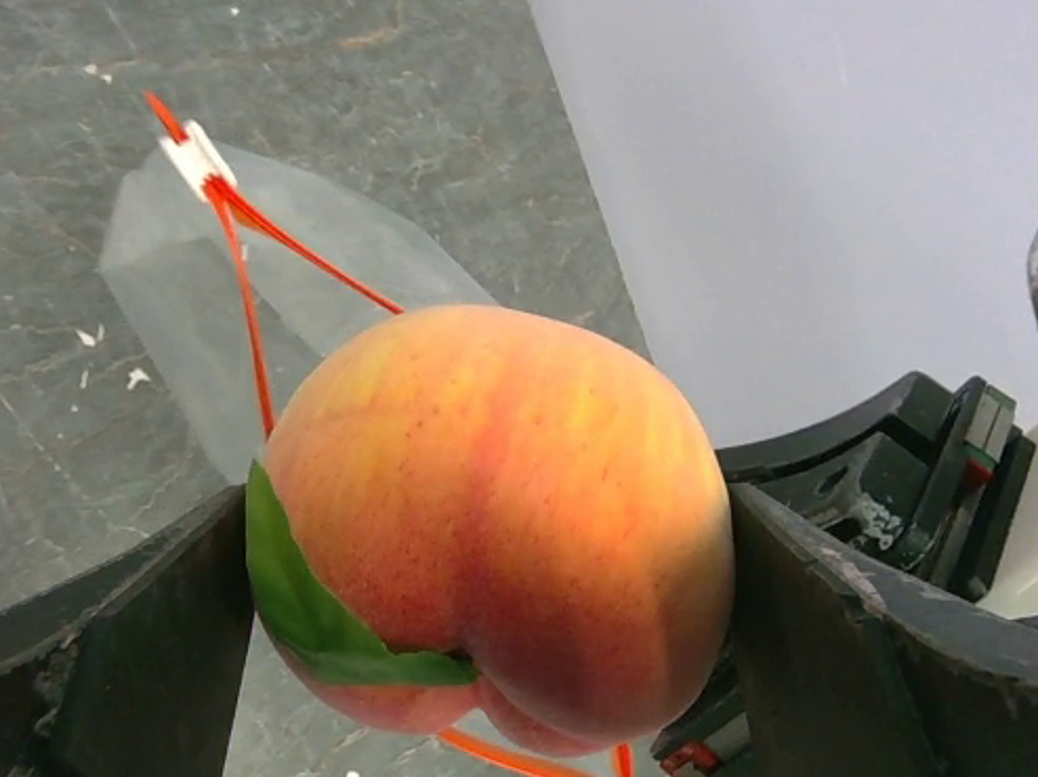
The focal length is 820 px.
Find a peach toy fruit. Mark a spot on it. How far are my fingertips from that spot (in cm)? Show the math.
Where the fingertips would meet: at (489, 503), depth: about 14.9 cm
Peach toy fruit: at (501, 519), depth: about 10.4 cm
Forward = object depth - fingertip depth = 10.4 - 14.9 = -4.5 cm
Right of the fingertips: about 0.2 cm
Down from the fingertips: about -0.4 cm
Distance = sqrt(forward^2 + right^2 + down^2) = sqrt((-4.5)^2 + 0.2^2 + (-0.4)^2) = 4.5 cm
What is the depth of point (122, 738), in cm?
9.1
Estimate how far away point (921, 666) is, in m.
0.08
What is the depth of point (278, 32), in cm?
46.7
